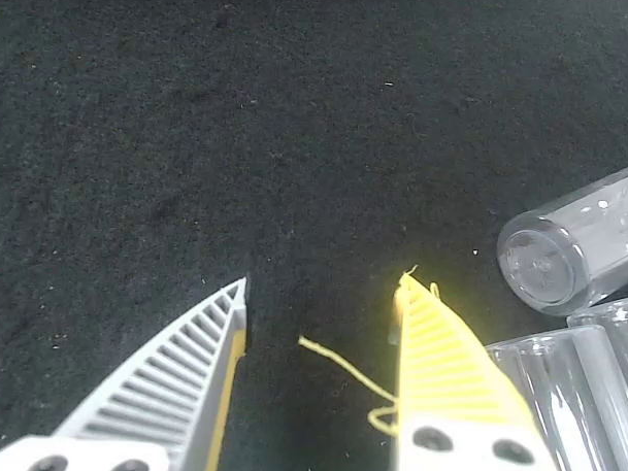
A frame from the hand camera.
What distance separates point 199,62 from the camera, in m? 0.215 meters.
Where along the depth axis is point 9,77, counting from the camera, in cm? 19.1 centimeters.
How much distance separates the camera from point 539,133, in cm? 24.0 centimeters.
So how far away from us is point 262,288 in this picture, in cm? 17.9 centimeters.
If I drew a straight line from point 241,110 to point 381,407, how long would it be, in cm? 13.6 centimeters.
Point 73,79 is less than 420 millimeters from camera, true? Yes.
